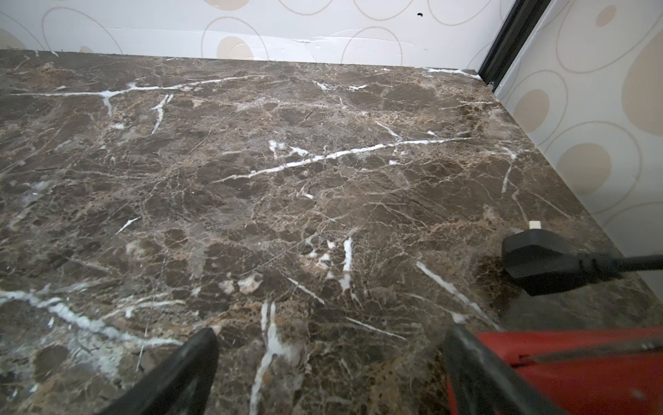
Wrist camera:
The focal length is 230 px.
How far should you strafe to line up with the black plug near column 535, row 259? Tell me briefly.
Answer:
Roughly 137 millimetres right.
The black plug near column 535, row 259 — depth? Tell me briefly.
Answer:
Depth: 156 millimetres.
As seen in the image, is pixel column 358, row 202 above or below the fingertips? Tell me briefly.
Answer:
In the image, pixel column 358, row 202 is above the fingertips.
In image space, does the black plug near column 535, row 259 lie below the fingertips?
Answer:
No.
